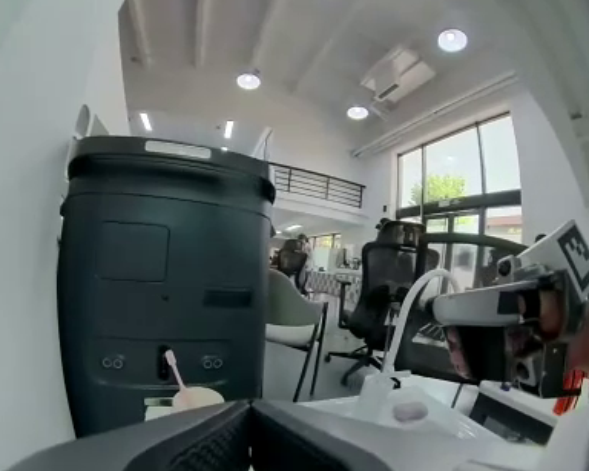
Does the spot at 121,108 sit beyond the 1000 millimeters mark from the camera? yes
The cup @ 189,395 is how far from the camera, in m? Looks like 0.28 meters.
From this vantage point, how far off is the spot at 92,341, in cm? About 33 centimeters.
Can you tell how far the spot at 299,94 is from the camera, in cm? Somewhere near 635 centimeters.
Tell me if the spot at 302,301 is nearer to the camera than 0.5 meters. no
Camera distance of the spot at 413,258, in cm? 145 centimeters or so.
